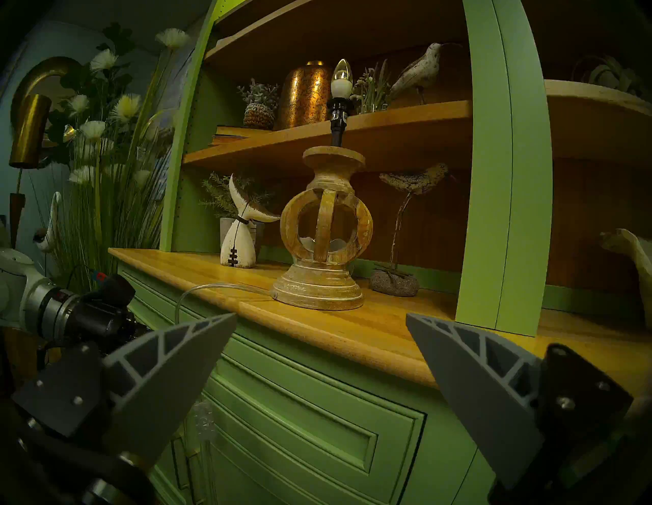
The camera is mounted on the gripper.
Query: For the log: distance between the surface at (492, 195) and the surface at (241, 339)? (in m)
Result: It comes to 0.389 m.
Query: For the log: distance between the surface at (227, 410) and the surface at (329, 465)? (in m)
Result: It comes to 0.189 m.
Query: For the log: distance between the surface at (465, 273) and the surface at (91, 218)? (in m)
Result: It comes to 1.371 m.
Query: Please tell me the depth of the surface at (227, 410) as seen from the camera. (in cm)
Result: It's roughly 35.9 cm from the lens.
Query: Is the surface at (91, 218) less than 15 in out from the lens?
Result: No
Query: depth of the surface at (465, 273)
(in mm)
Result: The surface at (465, 273) sits about 311 mm away.
